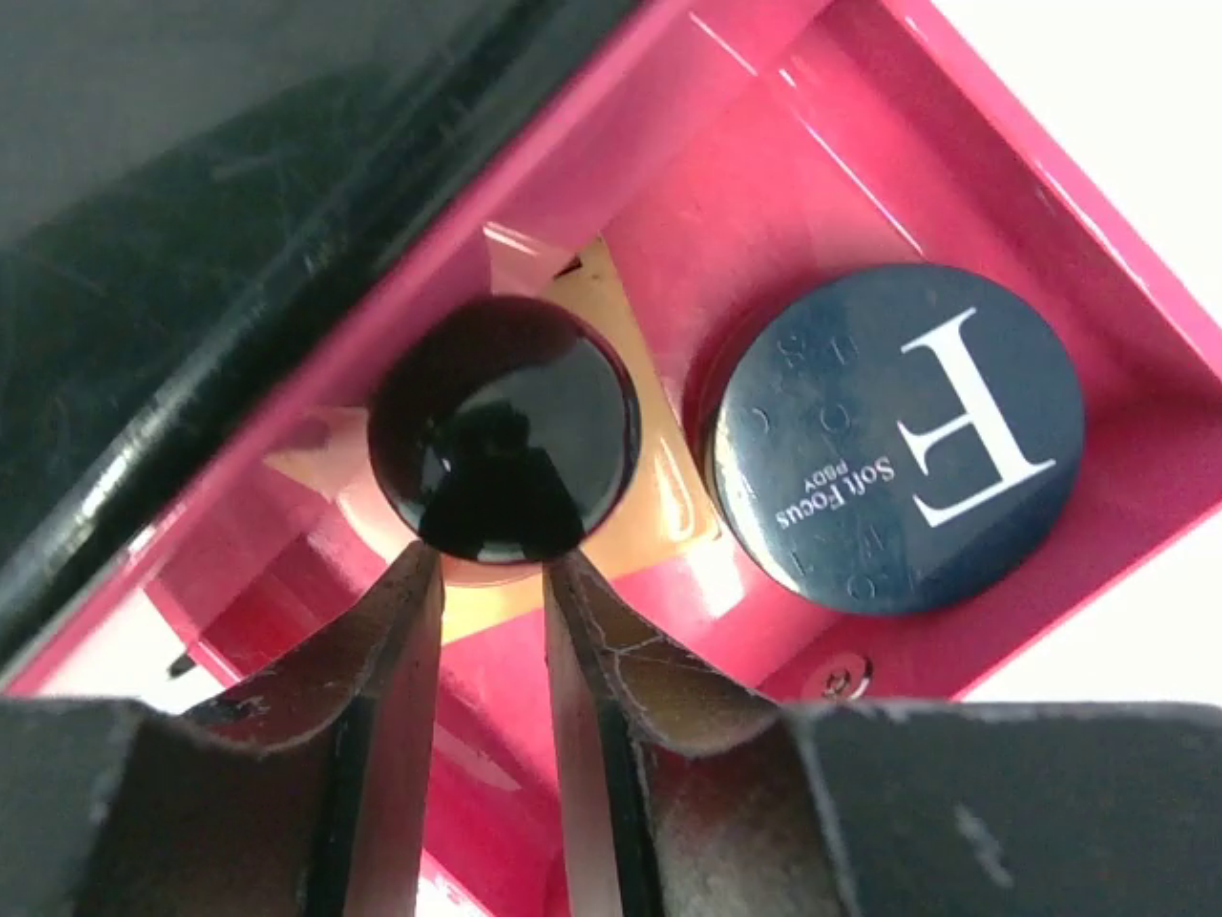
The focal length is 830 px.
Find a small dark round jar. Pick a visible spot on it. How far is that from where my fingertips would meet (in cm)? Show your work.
Where the fingertips would meet: at (487, 554), depth ~ 15.0 cm
Small dark round jar: at (892, 436), depth ~ 14.3 cm
Ahead = object depth - fingertip depth = 14.3 - 15.0 = -0.7 cm
Right of the fingertips ~ 7.1 cm
Down from the fingertips ~ -2.1 cm
Straight-line distance = sqrt(ahead**2 + right**2 + down**2) = sqrt((-0.7)**2 + 7.1**2 + (-2.1)**2) = 7.4 cm
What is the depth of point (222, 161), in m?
0.07
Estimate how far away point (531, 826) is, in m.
0.19
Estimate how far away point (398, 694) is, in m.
0.09
